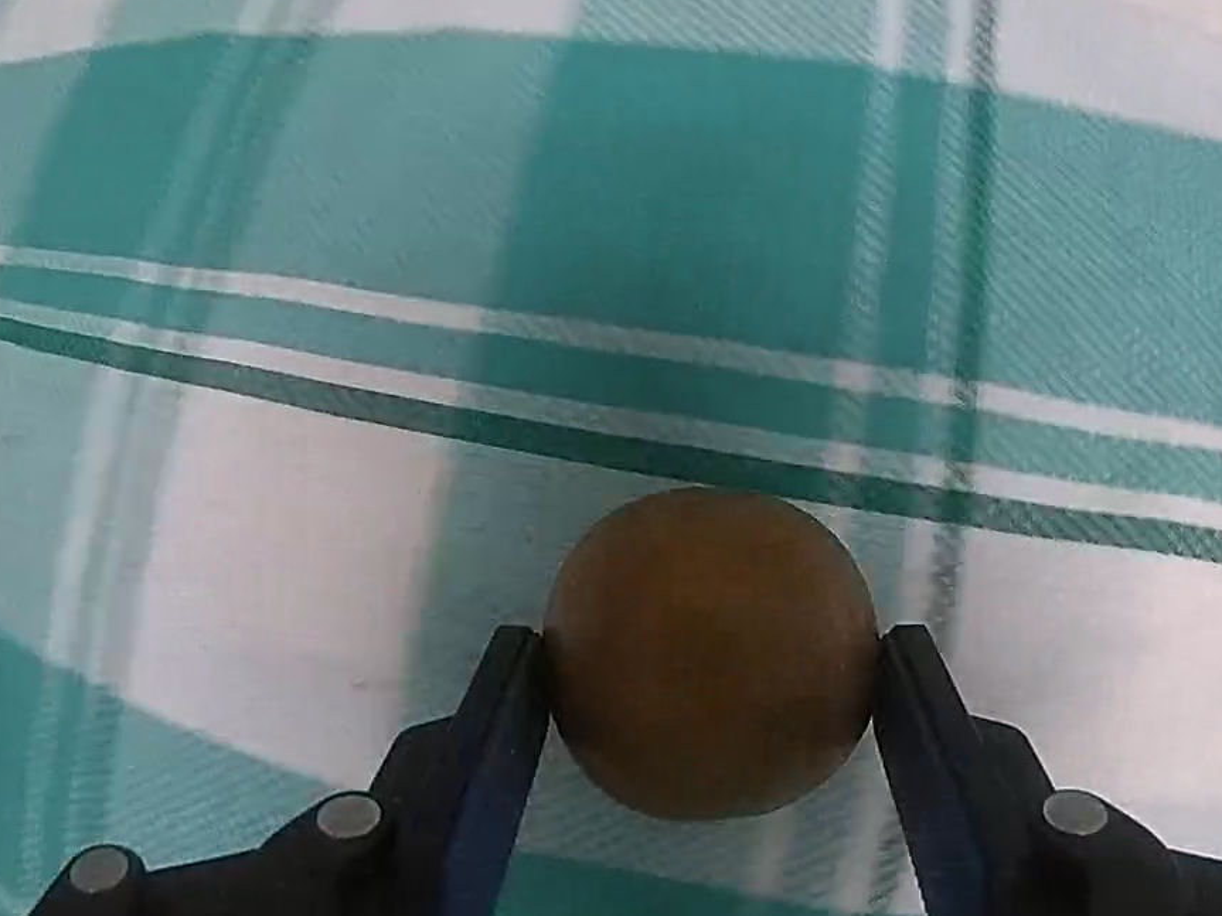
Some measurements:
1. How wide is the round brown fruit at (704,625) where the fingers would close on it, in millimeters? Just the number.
45
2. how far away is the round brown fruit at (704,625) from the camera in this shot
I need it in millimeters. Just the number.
110
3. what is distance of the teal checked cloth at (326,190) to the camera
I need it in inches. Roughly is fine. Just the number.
7
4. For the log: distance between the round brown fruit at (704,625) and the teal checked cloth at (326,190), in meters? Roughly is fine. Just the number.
0.15
